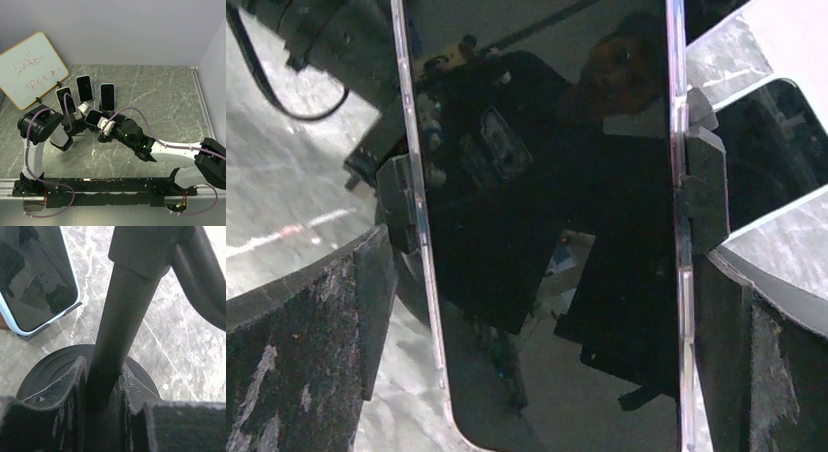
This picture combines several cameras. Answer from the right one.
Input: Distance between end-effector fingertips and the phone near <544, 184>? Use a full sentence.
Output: The straight-line distance between the gripper tips and the phone near <544, 184> is 2.9 cm.
